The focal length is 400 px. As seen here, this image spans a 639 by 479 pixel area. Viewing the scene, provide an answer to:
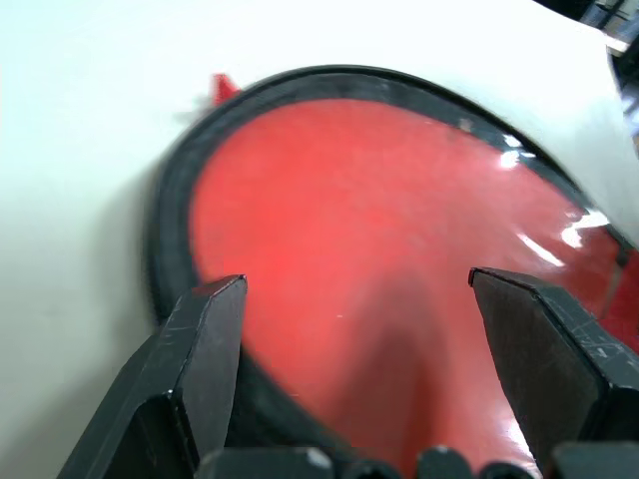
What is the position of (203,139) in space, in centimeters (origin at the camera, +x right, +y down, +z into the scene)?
(-4.0, -3.5, 13.5)

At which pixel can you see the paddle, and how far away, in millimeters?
[399,259], 139 millimeters

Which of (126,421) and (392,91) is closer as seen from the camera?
(126,421)

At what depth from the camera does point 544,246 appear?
17.4 cm

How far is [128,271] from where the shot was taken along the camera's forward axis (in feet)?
0.36

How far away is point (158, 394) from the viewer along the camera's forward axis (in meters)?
0.06

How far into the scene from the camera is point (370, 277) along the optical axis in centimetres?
12.9

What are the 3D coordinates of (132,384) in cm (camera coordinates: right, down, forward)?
(-2.9, 2.3, 6.1)

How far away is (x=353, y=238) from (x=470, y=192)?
0.07m

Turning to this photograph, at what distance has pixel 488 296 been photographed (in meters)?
0.10

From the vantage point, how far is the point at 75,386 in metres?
0.09

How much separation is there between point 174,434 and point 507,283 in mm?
73

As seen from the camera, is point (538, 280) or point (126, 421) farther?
point (538, 280)

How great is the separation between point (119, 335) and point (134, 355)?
0.04 metres

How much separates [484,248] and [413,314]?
56 millimetres

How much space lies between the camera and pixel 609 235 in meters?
0.19

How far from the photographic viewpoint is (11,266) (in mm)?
104

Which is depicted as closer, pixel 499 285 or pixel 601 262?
pixel 499 285
